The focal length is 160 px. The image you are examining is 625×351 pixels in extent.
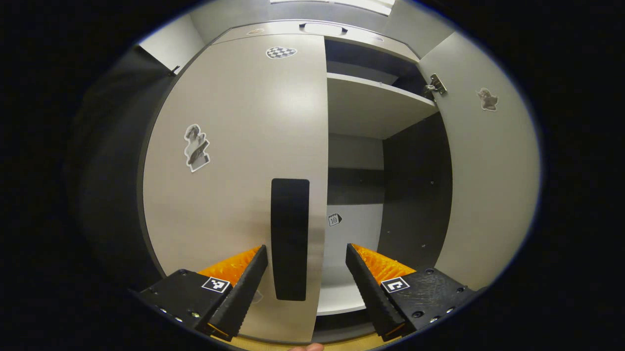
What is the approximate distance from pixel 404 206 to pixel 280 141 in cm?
34.0

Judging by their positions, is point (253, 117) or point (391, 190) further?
point (391, 190)

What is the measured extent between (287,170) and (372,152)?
368 mm

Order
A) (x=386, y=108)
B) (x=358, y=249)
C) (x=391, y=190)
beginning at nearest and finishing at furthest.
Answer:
(x=358, y=249) → (x=386, y=108) → (x=391, y=190)

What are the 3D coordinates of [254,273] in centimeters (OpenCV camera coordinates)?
(-4.5, 8.6, 9.4)

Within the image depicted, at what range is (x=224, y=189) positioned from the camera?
13.3 centimetres

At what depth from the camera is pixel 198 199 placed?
12.7 cm

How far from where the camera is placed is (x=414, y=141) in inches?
11.58

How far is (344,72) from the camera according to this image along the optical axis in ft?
1.001

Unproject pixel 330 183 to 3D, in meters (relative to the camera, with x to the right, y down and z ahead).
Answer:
(0.050, 0.024, 0.431)

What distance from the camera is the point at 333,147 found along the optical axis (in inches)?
17.05

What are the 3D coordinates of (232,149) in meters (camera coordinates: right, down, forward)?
(-0.077, -0.029, 0.137)

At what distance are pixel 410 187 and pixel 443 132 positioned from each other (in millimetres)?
162

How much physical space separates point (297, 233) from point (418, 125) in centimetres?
33.8

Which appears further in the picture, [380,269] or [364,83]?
[364,83]

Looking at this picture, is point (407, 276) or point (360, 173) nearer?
point (407, 276)

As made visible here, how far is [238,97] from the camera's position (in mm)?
144

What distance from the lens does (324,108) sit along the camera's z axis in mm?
153

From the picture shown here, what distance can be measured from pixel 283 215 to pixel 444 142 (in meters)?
0.288

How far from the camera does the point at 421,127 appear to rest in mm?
264

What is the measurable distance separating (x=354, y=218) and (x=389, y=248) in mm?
150

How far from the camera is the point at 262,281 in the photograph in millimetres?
123

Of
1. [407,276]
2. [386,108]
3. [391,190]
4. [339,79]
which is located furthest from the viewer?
[391,190]
